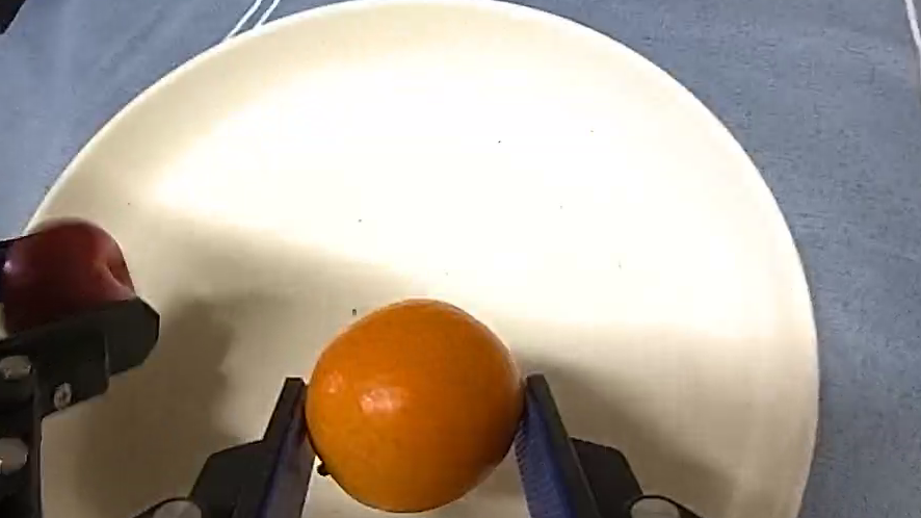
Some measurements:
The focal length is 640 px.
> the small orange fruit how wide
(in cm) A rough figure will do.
4 centimetres
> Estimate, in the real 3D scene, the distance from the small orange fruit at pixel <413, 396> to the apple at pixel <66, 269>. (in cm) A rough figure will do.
10 centimetres
